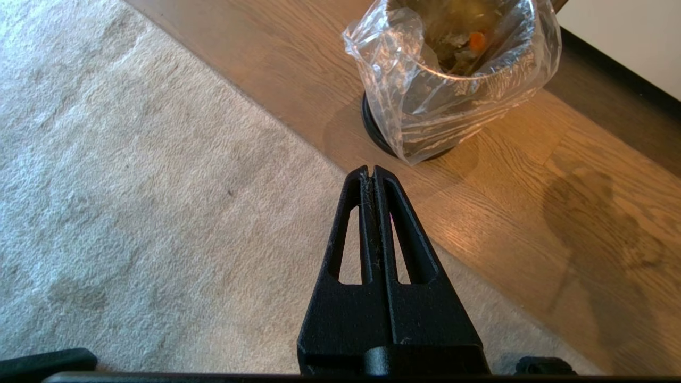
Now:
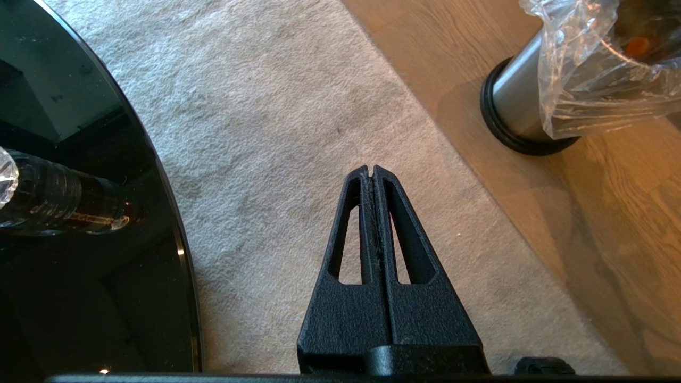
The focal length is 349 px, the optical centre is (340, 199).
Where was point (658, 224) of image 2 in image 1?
[560, 192]
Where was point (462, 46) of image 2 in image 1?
[332, 70]
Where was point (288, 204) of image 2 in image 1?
[199, 283]
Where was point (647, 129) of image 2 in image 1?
[527, 102]
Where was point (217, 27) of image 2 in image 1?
[79, 122]
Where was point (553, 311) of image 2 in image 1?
[485, 309]
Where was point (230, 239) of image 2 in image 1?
[150, 338]
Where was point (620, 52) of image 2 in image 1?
[438, 70]
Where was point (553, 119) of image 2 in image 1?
[406, 145]
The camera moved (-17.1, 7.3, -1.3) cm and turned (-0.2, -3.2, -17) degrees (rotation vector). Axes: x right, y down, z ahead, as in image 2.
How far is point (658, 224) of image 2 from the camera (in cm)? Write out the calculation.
In image 1: (560, 192)
Lens distortion: small
With the camera's turn undone = (560, 192) rotated by (0.2, 3.2, 17) degrees = (580, 261)
Shift in x = 580 − 658 = -78 px
Pixels from centre = 580 − 340 = 240 px
Depth = (focal length × move right − pixels from centre × move ahead) / shift = (349 × (-17.1) − 240 × (-1.3)) / (-78) = (-5967.9 − (-312)) / (-78) = -5655.9 / (-78) = 72.5 cm
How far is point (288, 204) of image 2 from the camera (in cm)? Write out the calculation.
In image 1: (199, 283)
Lens distortion: small
With the camera's turn undone = (199, 283) rotated by (0.2, 3.2, 17) degrees = (203, 239)
Shift in x = 203 − 288 = -85 px
Pixels from centre = 203 − 340 = -137 px
Depth = (focal length × move right − pixels from centre × move ahead) / shift = (349 × (-17.1) − (-137) × (-1.3)) / (-85) = (-5967.9 − 178.1) / (-85) = -6146 / (-85) = 72.3 cm
